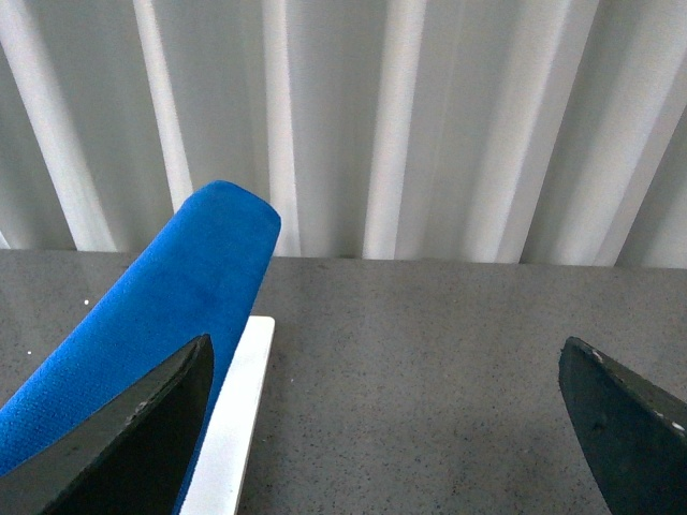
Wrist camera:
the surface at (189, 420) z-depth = 8.9 centimetres
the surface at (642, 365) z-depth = 49.2 centimetres
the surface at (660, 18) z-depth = 48.8 centimetres
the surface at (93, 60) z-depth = 52.8 centimetres
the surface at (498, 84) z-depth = 54.7 centimetres
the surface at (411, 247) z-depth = 66.6 centimetres
